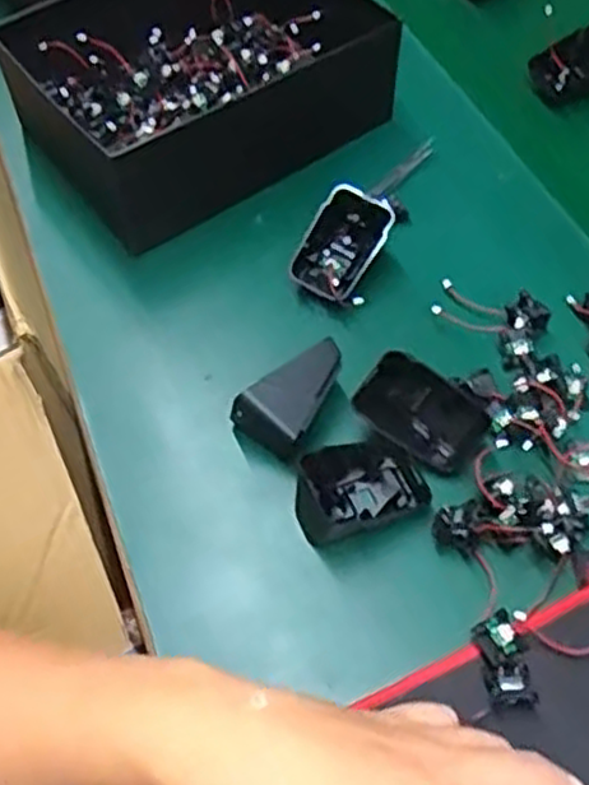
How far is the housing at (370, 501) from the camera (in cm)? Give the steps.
Edges: (296, 518), (421, 475)
Physical size ≈ 7.2 cm
Size in pixels = sqrt((421 - 296)^2 + (518 - 475)^2) = 132 px
Focal length ≈ 840 px
Depth = focal length * physical size / size in pixels = 840 * 7.2 / 132 = 45.8 cm
